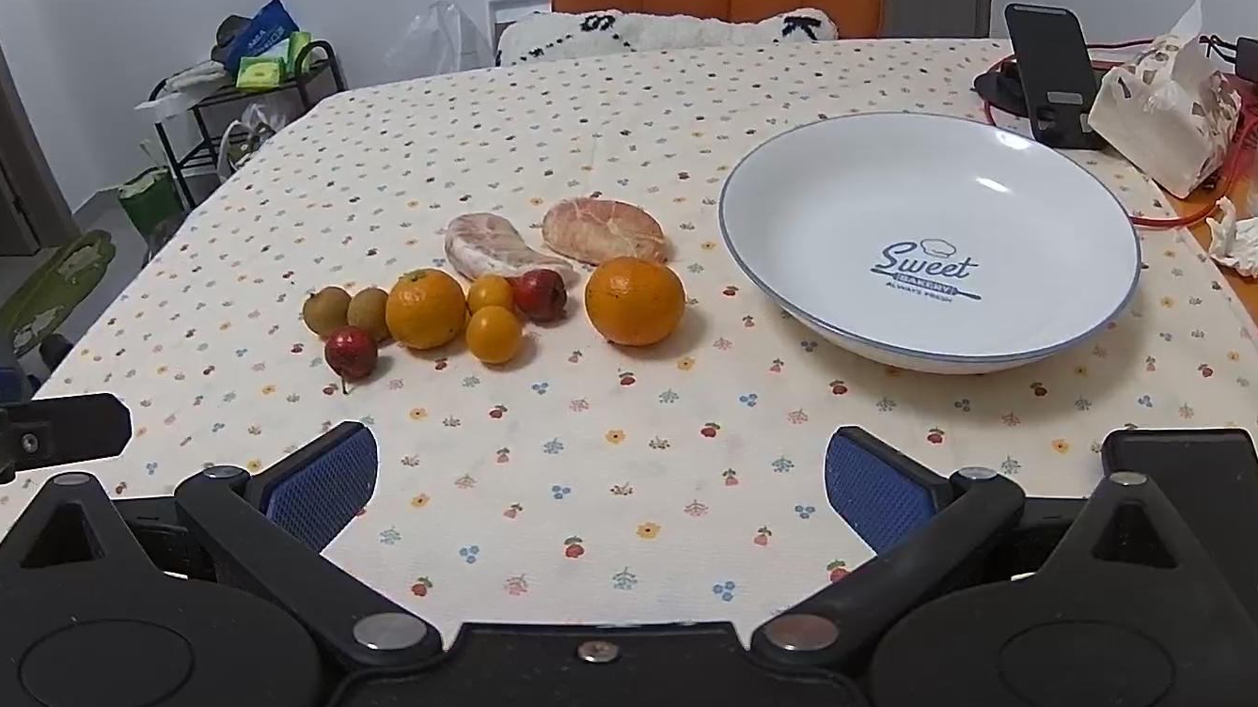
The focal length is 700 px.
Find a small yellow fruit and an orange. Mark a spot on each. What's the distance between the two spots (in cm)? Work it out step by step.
Small yellow fruit: at (495, 335), depth ≈ 30.4 cm
Orange: at (632, 300), depth ≈ 29.2 cm
Offset in the image plane ≈ 6.1 cm
Depth offset = 30.4 - 29.2 = 1.2 cm
Straight-line distance = √(offset in the image plane² + depth offset²) = √(6.1² + 1.2²) = 6.2 cm
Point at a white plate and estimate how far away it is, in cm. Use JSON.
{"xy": [945, 245], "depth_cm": 32.4}
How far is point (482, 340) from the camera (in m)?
0.304
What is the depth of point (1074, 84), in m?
0.403
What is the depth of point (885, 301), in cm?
30.0
